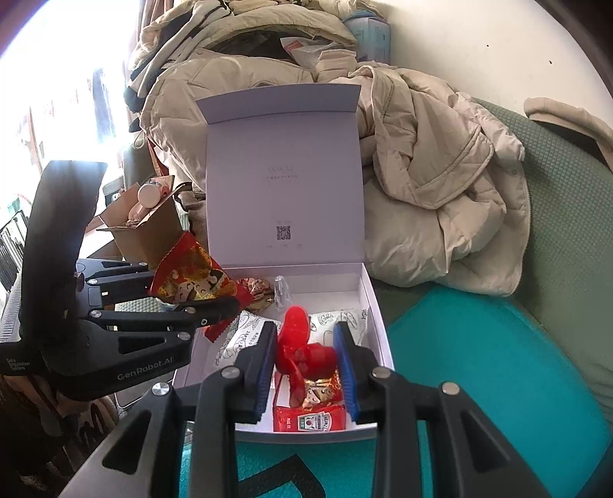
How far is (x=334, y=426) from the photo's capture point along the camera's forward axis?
0.198m

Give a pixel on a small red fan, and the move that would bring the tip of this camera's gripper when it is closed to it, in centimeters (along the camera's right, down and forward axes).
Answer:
[303, 345], offset (-0.2, 0.2, -2.4)

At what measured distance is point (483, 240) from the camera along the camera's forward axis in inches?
11.34

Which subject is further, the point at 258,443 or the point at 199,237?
the point at 199,237

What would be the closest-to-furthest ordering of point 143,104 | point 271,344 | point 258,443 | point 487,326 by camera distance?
1. point 271,344
2. point 258,443
3. point 487,326
4. point 143,104

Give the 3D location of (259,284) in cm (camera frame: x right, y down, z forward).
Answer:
(-6.3, 3.1, 32.2)

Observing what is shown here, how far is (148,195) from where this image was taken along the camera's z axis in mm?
384

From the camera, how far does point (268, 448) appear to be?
192 mm

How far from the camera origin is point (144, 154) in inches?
33.44

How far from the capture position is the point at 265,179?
1.036 ft

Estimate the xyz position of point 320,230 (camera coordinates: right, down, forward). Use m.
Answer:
(0.022, -0.044, 0.326)

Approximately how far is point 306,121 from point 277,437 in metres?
0.390

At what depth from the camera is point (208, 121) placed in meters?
0.298

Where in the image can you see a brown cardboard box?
[149,234]

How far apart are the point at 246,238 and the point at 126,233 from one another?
269mm

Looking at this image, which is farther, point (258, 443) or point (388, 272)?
point (388, 272)

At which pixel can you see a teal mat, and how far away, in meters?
(479,368), 0.238 meters

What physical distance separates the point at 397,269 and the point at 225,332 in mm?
267

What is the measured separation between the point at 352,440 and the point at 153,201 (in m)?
0.511

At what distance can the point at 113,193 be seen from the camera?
1001mm
